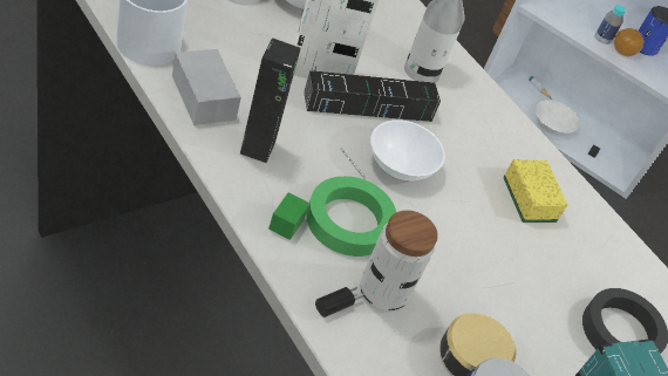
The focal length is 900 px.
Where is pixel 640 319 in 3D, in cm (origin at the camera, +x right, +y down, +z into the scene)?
(39.9, 17.1, 116.5)

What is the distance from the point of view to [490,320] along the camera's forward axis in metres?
1.065

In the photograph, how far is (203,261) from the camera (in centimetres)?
198.9

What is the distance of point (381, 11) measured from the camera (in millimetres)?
1496

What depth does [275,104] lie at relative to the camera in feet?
3.689

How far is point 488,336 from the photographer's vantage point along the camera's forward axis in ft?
3.438

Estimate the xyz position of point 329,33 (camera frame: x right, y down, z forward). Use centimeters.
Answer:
(-0.6, -21.8, 127.5)

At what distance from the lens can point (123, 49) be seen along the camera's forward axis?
4.160ft

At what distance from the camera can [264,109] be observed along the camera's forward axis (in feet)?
3.722

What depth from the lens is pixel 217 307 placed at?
1.918 meters

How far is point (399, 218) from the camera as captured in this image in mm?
1020
